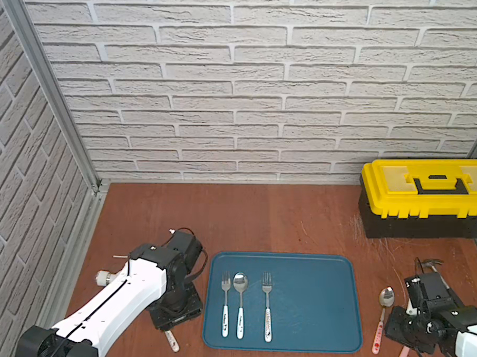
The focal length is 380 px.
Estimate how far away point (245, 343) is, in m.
0.90
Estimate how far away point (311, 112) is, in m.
1.07
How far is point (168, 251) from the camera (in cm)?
63.2
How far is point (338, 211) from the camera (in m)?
1.17
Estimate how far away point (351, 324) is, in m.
0.93
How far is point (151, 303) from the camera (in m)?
0.59
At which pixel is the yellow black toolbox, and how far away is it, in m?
(401, 198), 0.972 m
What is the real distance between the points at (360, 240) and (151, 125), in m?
0.69
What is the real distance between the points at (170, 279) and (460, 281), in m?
0.79
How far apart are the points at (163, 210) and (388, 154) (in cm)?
71.8
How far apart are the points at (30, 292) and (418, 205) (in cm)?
99.3
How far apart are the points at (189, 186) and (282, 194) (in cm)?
29.7
